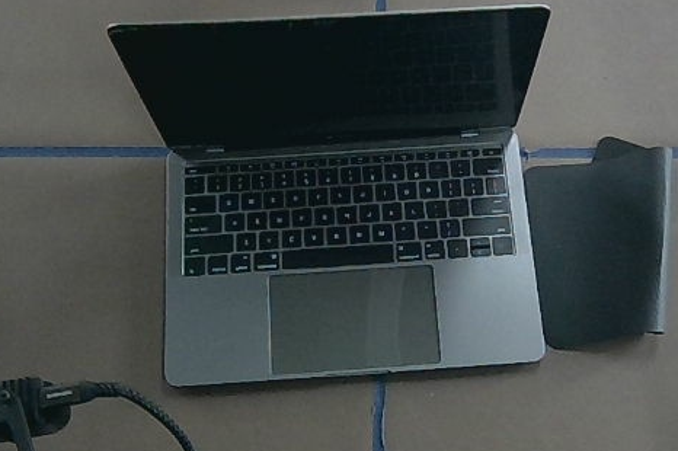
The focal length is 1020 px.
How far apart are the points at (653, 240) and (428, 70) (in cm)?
24.6
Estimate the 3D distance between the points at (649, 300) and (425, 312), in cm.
18.2
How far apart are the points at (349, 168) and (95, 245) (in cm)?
22.6
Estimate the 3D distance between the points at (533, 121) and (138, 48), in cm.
36.3
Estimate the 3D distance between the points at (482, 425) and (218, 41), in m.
0.41
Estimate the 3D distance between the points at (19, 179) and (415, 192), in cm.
34.6
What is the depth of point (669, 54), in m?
0.94
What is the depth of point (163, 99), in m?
0.91
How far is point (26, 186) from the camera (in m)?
0.89
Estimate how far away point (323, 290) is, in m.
0.84
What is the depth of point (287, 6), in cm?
95.2
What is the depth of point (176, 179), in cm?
88.1
